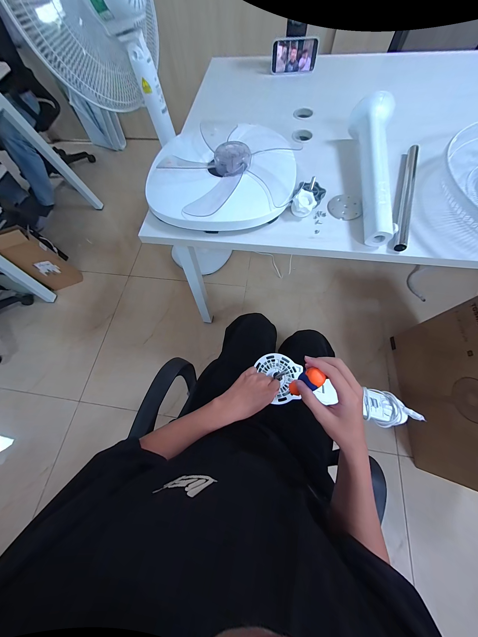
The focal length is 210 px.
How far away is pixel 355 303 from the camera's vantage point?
124.1 centimetres

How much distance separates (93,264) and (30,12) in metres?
1.221

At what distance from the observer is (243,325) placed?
683mm

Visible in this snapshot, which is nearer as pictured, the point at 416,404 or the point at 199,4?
the point at 416,404

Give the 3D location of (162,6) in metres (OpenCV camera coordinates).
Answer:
(-0.429, -1.744, 1.158)

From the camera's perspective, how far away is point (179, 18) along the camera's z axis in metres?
1.201

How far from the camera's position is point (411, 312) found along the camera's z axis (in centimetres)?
116.0

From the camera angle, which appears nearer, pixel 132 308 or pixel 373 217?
pixel 373 217

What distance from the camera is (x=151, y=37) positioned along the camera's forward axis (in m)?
0.667

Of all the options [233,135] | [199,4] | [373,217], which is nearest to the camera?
[373,217]

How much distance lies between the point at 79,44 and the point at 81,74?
2.62 inches

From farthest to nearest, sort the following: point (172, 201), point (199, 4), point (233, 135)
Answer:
point (199, 4) > point (233, 135) > point (172, 201)

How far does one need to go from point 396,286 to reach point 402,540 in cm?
120.8

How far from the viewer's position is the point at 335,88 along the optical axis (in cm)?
71.5

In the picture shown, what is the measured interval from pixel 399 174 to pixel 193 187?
0.533m

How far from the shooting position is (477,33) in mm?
906

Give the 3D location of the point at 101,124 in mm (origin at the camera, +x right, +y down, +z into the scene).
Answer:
(-1094, -1538, 1644)

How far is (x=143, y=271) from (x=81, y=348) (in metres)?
0.608

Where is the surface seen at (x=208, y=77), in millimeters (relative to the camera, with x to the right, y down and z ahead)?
(-110, -853, 733)

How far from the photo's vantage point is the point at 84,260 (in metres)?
1.517

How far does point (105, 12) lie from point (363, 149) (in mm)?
729

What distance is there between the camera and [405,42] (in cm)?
107.1

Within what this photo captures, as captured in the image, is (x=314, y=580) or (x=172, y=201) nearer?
(x=314, y=580)
